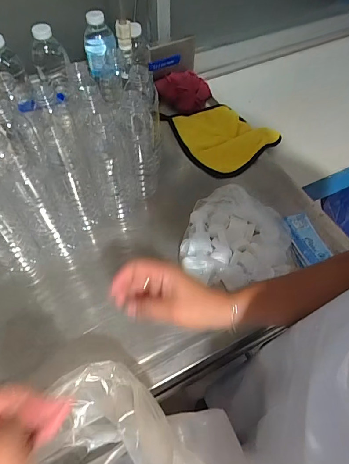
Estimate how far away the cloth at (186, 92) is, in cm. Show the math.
Edge pixels: (157, 92), (211, 92)
True span ≈ 12.5 cm
Span in pixels = 211 − 157 = 54 px
Focal length ≈ 350 px
Distance = focal length × true span ÷ span in pixels = 350 × 12.5 ÷ 54 = 81.0 cm
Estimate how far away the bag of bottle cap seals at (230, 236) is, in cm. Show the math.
Edge pixels: (179, 257), (295, 258)
True span ≈ 18.7 cm
Span in pixels = √((295 − 179)² + (258 − 257)²) = 116 px
Distance = focal length × true span ÷ span in pixels = 350 × 18.7 ÷ 116 = 56.4 cm
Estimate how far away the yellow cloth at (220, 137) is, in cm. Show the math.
Edge pixels: (160, 113), (255, 161)
True span ≈ 23.3 cm
Span in pixels = √((255 − 160)² + (161 − 113)²) = 106 px
Distance = focal length × true span ÷ span in pixels = 350 × 23.3 ÷ 106 = 76.9 cm
